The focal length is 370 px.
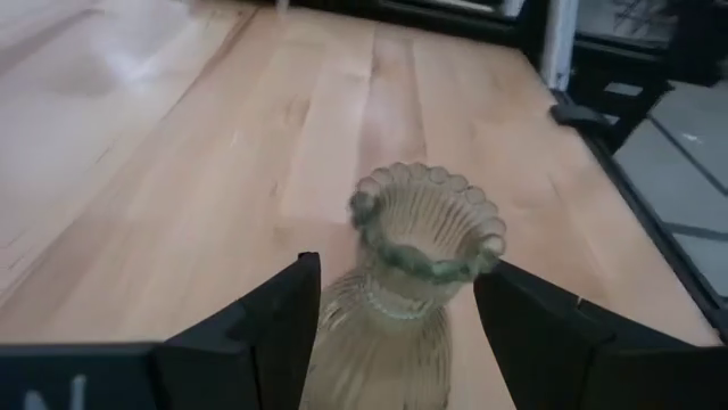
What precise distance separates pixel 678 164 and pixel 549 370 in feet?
8.328

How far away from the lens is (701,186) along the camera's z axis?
73.22 inches

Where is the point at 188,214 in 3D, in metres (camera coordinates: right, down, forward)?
(-0.097, 0.003, 0.198)

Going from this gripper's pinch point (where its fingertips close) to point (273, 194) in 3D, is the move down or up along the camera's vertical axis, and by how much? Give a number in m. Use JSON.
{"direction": "up", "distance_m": 0.028}

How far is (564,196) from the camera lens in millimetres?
269

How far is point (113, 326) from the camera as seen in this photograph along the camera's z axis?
0.498ft

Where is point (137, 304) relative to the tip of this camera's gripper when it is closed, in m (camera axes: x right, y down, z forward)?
(-0.111, 0.023, 0.050)

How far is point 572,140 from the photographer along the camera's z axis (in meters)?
0.330

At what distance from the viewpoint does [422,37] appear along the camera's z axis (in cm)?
45.2

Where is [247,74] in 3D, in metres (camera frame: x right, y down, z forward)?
(-0.103, -0.115, 0.314)

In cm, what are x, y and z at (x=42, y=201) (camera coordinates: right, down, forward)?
(-16.8, -0.4, 18.9)

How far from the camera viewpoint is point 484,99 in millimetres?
358

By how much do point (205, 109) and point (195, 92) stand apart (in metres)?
0.027

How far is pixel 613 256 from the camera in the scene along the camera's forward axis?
0.764 feet

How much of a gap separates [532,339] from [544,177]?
23.5 centimetres

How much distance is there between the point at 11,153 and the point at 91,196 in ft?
0.210

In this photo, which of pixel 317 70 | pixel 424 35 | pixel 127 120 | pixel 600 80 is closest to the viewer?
pixel 127 120

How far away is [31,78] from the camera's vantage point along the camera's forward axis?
26.4cm

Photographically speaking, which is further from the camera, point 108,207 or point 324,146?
point 324,146

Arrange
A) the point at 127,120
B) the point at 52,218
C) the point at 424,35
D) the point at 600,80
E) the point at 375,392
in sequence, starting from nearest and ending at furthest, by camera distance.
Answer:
the point at 375,392, the point at 52,218, the point at 127,120, the point at 424,35, the point at 600,80

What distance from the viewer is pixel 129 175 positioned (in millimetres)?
211

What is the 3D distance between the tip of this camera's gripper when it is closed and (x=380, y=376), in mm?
60

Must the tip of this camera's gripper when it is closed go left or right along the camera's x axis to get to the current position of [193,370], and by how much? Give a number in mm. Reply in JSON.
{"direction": "left", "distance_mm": 30}

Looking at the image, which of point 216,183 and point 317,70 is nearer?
point 216,183

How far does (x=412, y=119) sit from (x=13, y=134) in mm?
269

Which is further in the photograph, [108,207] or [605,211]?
[605,211]

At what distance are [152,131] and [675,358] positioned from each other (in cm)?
27.5
